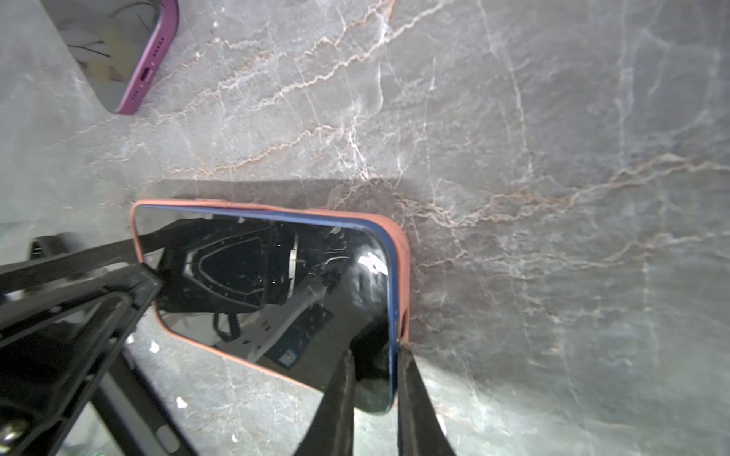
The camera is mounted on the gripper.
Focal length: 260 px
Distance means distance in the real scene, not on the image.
distance from the spot at x=407, y=46 to the spot at x=541, y=182 is roughly 58 mm
The picture puts the spot at x=457, y=412 at a depth of 101 mm.
Seen from the camera, the spot at x=261, y=396 lies at a depth of 145 mm.
The distance from the camera to the spot at x=249, y=329 comes out to 119 mm.
The 3D distance between the spot at x=249, y=329 and the spot at x=424, y=404 comes to 85 mm.
